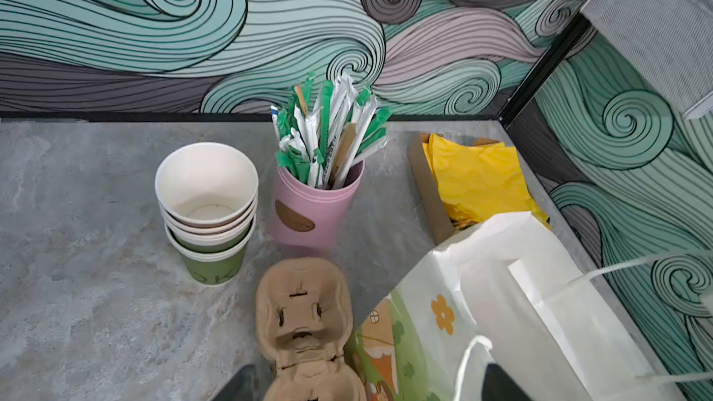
(1) What advance is still needed to bring the fingertips level with the brown carriers seen at (310, 395) (cm)?
Solution: 16.7 cm
(2) Should the hand be moved left or right to match up with the brown carriers seen at (310, 395)?
Solution: left
